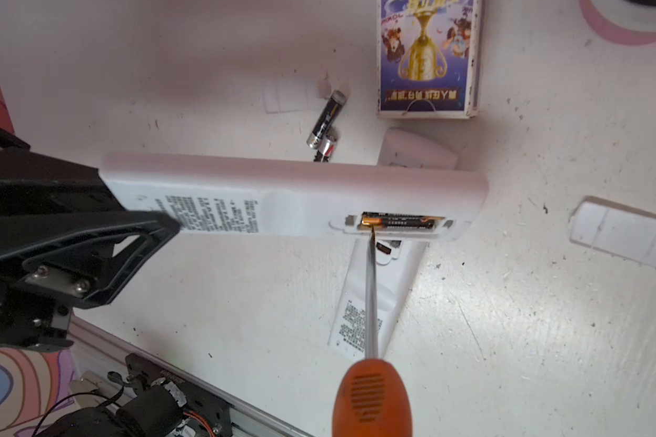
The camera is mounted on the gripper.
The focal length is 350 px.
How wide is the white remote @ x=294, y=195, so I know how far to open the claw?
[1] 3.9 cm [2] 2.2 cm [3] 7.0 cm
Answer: 1
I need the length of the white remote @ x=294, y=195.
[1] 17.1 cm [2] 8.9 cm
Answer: 1
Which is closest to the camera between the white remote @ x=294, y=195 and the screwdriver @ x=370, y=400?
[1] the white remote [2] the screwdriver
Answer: 2
